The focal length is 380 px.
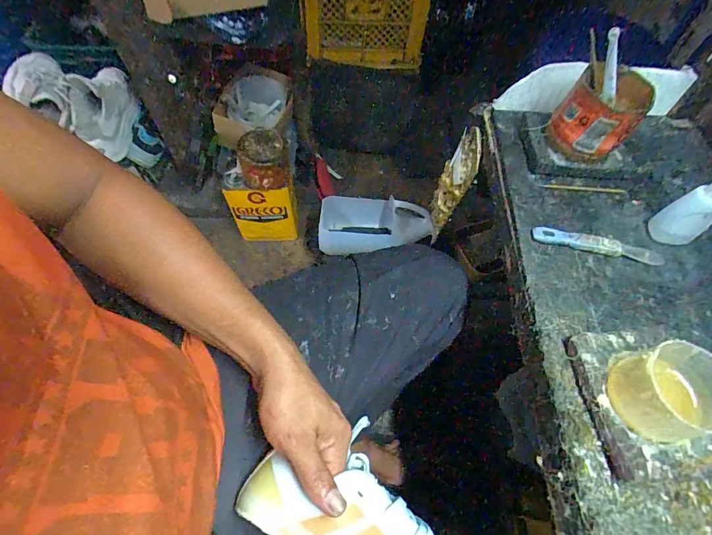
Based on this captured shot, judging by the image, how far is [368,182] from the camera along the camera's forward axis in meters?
1.170

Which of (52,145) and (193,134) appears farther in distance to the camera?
(193,134)

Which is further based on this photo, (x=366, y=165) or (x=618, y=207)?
(x=366, y=165)

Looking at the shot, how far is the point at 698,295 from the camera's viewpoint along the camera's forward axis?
389 mm

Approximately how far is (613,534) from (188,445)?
1.042 ft

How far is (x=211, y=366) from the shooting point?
0.363 metres

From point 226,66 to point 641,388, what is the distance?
0.955m

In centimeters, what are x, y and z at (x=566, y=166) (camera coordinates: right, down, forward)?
(24.3, -11.7, 44.6)

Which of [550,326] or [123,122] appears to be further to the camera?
[123,122]

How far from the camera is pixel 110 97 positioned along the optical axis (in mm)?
952

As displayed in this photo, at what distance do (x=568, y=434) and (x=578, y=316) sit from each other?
0.113m

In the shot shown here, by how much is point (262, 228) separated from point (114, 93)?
482 millimetres

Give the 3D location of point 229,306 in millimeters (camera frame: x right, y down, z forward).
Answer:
(-111, 34, 338)

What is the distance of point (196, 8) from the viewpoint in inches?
27.81

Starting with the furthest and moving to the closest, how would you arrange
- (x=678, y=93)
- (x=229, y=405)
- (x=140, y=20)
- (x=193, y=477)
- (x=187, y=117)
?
(x=187, y=117), (x=140, y=20), (x=678, y=93), (x=229, y=405), (x=193, y=477)

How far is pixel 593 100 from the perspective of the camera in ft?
1.302

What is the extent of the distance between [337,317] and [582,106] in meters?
0.347

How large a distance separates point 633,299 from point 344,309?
29.5 cm

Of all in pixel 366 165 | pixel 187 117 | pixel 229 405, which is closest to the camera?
pixel 229 405

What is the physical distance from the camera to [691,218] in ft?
1.269

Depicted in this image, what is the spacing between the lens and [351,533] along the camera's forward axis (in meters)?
0.297

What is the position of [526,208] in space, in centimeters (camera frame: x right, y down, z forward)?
(19.2, -6.6, 43.2)

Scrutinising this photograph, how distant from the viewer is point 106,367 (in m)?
0.253
